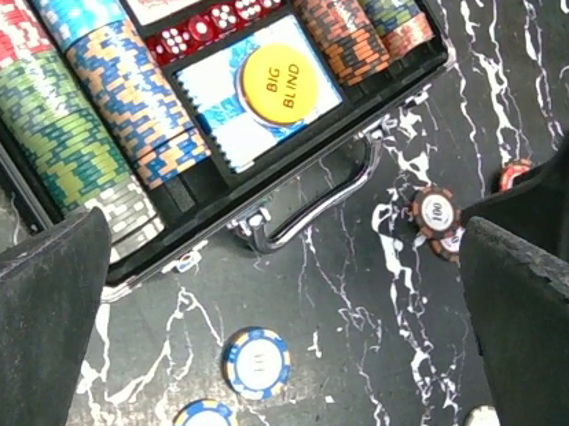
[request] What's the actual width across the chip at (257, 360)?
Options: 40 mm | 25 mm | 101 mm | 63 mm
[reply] 40 mm
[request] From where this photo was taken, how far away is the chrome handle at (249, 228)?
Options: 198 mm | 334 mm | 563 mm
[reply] 334 mm
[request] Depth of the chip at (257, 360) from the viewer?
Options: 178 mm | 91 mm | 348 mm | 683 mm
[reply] 348 mm
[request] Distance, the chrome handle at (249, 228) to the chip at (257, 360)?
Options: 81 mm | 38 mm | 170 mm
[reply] 81 mm
